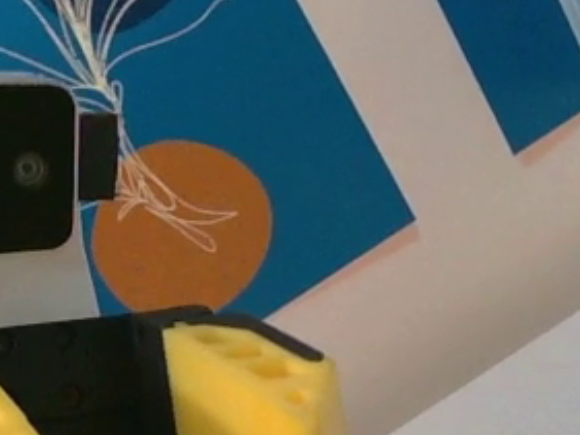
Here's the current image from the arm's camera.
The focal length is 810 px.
Checking: how far is the spot at (498, 5) from my camera right now? Roughly is fine.
Answer:
Estimated at 0.78 meters.
I'd like the distance from the camera to the spot at (562, 279). Roughly is fine.
Answer:
I'd estimate 0.83 meters.
Where along the depth axis is the spot at (560, 194), counting from the camera? Roughly is fine.
Answer:
Its depth is about 0.82 meters.
For the log: distance between the spot at (323, 279) and the spot at (562, 279)? Roughly is fine.
Answer:
Around 0.24 meters.
Which sits in front relative to the camera, the spot at (38, 256) or the spot at (323, 279)?
Answer:
The spot at (38, 256), I think.
Which is the more faraway one, the spot at (444, 62) or the spot at (133, 419)?
Answer:
I think the spot at (444, 62).
how far between the spot at (498, 5) and the spot at (560, 194)
Roughly is fine.
Answer:
Straight line: 0.18 meters.
